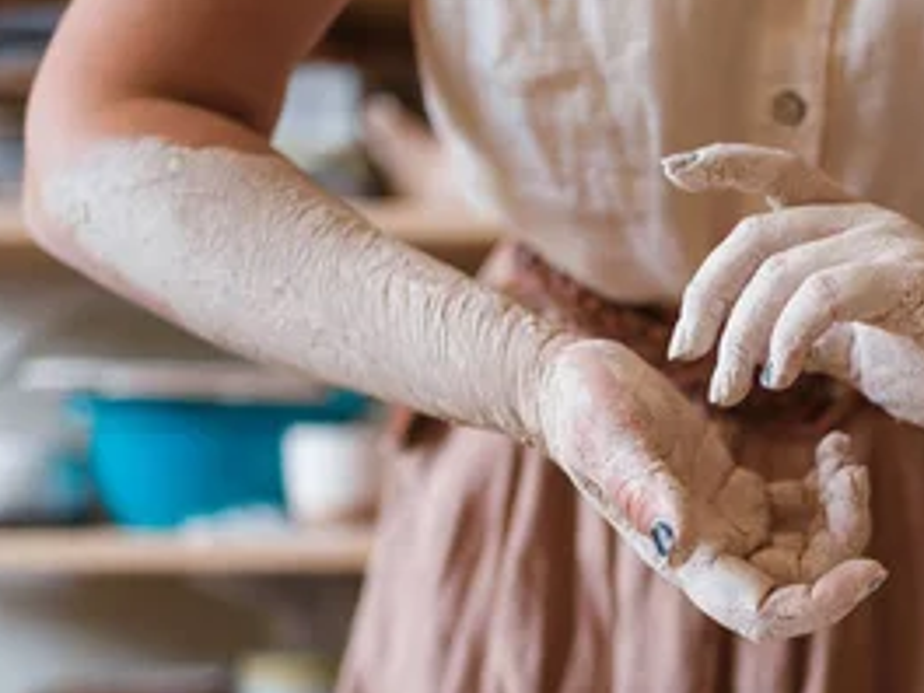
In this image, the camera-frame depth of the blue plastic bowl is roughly 1.72 m.
